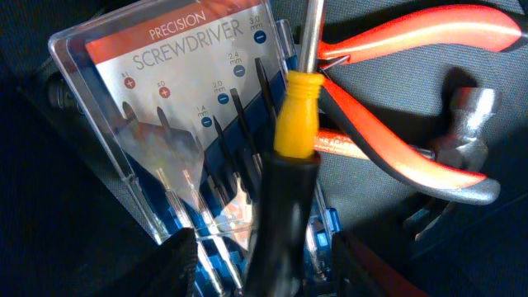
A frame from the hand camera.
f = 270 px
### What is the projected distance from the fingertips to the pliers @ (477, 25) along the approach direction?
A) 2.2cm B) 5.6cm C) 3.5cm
C) 3.5cm

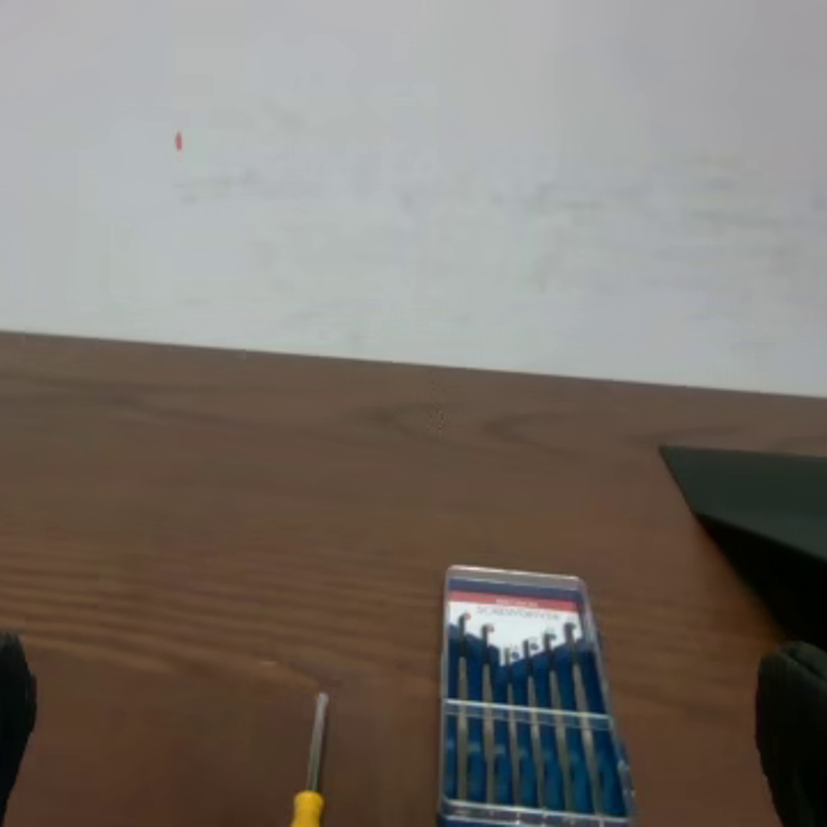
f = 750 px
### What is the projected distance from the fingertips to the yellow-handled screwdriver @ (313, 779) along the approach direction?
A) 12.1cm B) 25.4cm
A) 12.1cm

